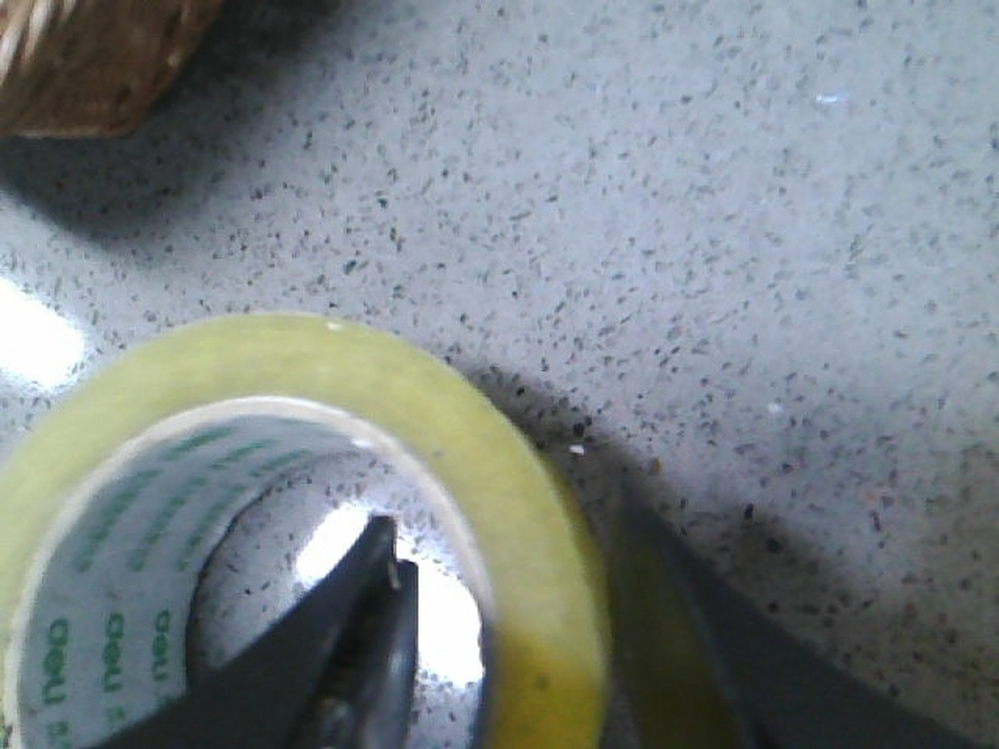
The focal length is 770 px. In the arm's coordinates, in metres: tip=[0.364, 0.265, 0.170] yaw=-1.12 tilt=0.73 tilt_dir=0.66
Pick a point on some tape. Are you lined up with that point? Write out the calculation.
Tape: pixel (539, 517)
Where the gripper would land if it went straight down: (514, 567)
Offset right in the image ~ 0.004 m
Offset up in the image ~ 0.007 m
Image right, in the arm's axes = (cos(yaw), sin(yaw)) = (cos(-1.12), sin(-1.12)) = (0.436, -0.900)
Image up, in the arm's axes = (-sin(yaw), cos(yaw)) = (0.900, 0.436)
Move = offset right * image right + offset up * image up = 0.004 * (0.436, -0.900) + 0.007 * (0.900, 0.436) = (0.008, -0.001) m
New position = tip + move = (0.364, 0.265) + (0.008, -0.001) = (0.372, 0.264) m
Distance to move = sqrt(0.008**2 + (-0.001)**2) = 0.008 m
Lined up (within 0.02 m)? 0.008 < 0.02, so yes
